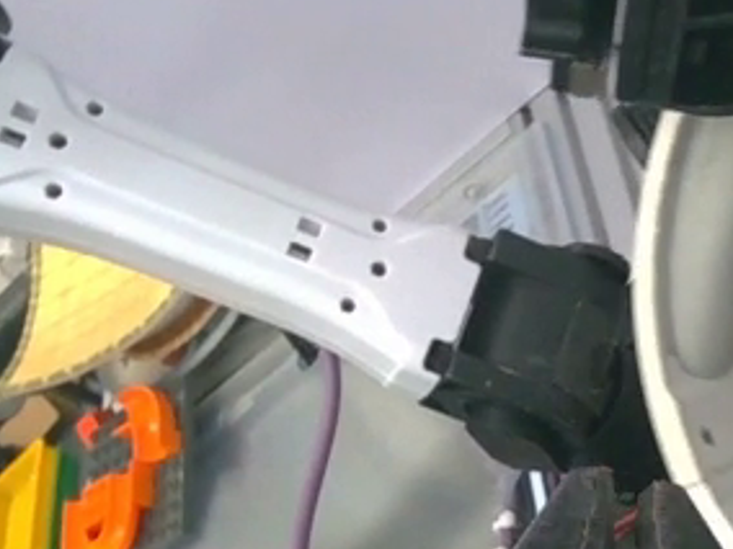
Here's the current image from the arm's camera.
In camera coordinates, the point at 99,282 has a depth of 37.9 in.
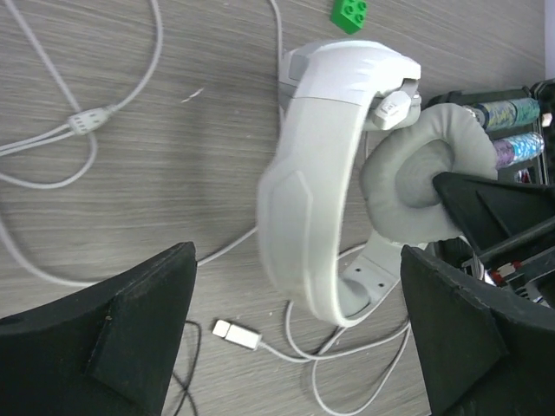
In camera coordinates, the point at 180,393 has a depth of 12.6 in.
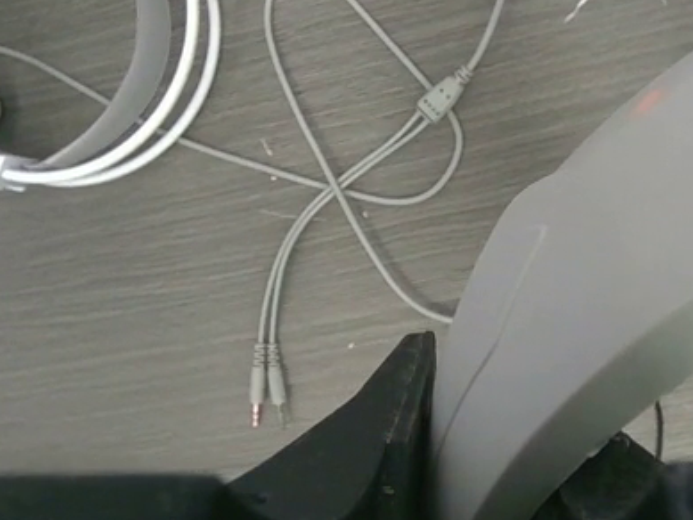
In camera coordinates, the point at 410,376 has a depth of 4.8 in.
